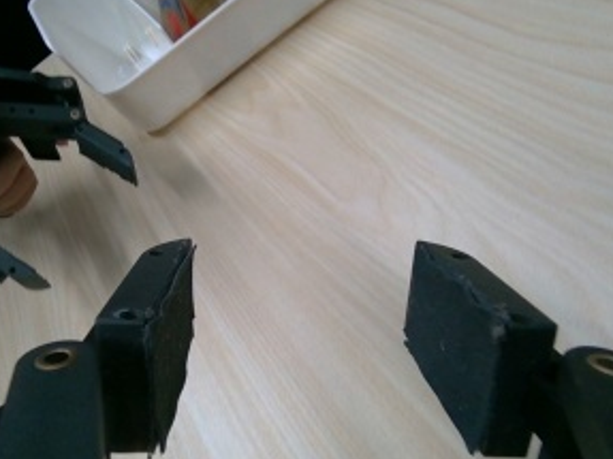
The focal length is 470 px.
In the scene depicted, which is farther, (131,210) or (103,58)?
(103,58)

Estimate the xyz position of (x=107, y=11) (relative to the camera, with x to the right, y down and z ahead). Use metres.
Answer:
(-0.172, -0.189, 0.387)

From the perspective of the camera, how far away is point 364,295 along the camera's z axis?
215 millimetres

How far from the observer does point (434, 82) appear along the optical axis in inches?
10.73

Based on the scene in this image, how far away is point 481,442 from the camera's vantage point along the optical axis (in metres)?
0.08

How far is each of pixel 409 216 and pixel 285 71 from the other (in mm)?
160

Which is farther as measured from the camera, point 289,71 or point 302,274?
point 289,71

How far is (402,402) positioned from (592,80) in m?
0.18

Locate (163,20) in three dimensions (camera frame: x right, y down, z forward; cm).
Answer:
(-11.1, -16.2, 35.1)

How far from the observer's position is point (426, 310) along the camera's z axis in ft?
0.32

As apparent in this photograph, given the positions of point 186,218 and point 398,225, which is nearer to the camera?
point 398,225

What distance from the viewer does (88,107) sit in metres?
0.41

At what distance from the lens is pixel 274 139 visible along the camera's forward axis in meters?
0.29

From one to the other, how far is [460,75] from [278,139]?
0.357 feet

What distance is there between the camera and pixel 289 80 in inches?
12.74

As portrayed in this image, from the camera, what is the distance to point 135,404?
0.227 ft

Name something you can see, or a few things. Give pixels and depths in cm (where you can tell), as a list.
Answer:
- tray [199,69]: 32.4 cm
- bag [189,1]

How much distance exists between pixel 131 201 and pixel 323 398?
0.20 m
